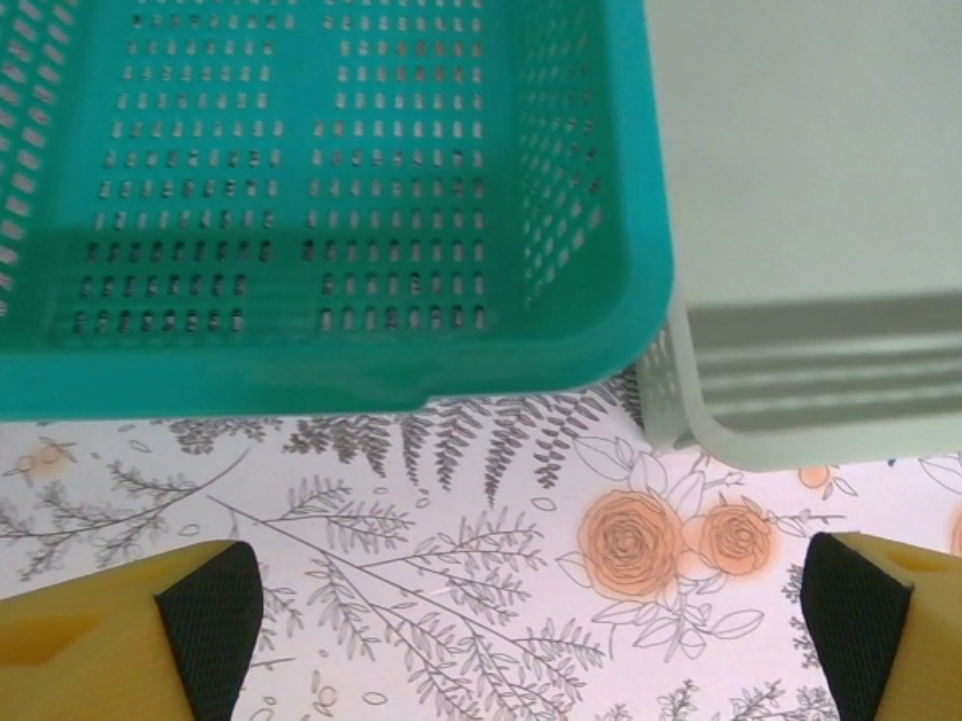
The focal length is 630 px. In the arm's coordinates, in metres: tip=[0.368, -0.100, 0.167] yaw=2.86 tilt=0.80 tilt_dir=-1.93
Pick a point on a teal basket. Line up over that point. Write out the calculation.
Teal basket: pixel (312, 182)
Going straight down, the gripper lands at: (502, 565)
Offset right in the image ~ -0.083 m
Offset up in the image ~ 0.160 m
Image right, in the arm's axes = (cos(yaw), sin(yaw)) = (cos(2.86), sin(2.86)) = (-0.961, 0.278)
Image up, in the arm's axes = (-sin(yaw), cos(yaw)) = (-0.278, -0.961)
Move = offset right * image right + offset up * image up = -0.083 * (-0.961, 0.278) + 0.160 * (-0.278, -0.961) = (0.035, -0.177) m
Target = tip + move = (0.368, -0.100) + (0.035, -0.177) = (0.403, -0.277) m
Distance to move = sqrt(0.035**2 + (-0.177)**2) = 0.180 m
Lined up to begin with (within 0.02 m)? 0.180 >= 0.02, so no
